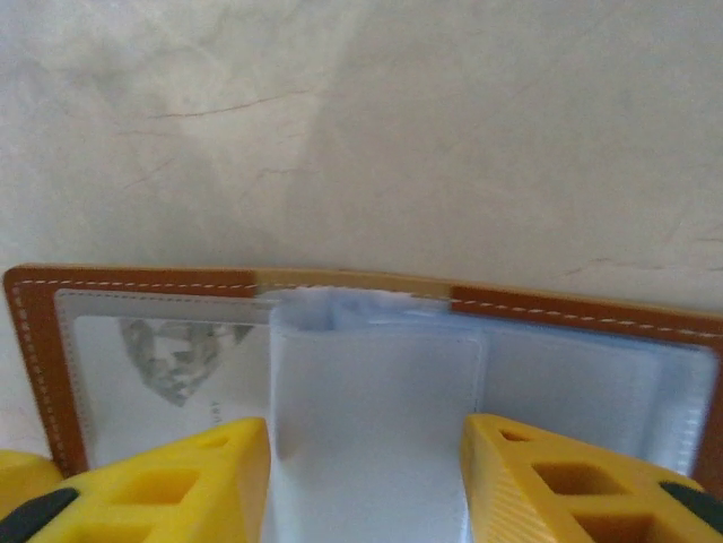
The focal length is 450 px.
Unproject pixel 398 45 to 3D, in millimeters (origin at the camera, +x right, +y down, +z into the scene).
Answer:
(8, -42, 82)

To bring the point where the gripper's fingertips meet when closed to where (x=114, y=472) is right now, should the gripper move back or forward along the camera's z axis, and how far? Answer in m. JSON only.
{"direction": "back", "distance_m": 0.025}

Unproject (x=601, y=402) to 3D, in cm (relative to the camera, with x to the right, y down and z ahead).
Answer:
(4.7, 2.5, 8.4)

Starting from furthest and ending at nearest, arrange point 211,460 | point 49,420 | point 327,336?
point 49,420, point 327,336, point 211,460

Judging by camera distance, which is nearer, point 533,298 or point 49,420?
point 533,298

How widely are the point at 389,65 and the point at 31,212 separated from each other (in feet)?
0.36

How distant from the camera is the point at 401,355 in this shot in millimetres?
90

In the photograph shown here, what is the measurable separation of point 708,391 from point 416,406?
2.06 inches

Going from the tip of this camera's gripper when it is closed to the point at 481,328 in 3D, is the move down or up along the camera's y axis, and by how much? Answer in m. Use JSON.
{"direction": "up", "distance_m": 0.024}

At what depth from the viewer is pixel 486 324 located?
0.286ft

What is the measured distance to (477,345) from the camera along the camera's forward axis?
0.289ft

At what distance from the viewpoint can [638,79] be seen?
71 millimetres

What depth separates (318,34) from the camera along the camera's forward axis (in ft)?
0.28

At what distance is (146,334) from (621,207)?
0.10 meters

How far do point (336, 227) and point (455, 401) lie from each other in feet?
0.14

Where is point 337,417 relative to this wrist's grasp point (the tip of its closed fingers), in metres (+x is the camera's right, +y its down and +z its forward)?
(-0.006, -0.004, 0.003)

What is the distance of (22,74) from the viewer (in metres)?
0.11

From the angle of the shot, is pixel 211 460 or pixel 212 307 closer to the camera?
pixel 211 460

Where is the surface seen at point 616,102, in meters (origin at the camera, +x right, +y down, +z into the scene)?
(0.043, -0.028, 0.073)

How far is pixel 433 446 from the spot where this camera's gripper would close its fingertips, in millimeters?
15

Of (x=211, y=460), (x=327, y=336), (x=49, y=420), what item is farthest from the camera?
(x=49, y=420)

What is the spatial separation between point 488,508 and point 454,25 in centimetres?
8.3

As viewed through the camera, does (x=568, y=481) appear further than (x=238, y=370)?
No

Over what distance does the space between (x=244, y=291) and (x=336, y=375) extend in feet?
0.09

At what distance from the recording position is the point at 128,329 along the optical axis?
0.334ft

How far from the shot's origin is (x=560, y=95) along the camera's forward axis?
0.248 feet

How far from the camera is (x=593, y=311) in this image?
8.1 centimetres
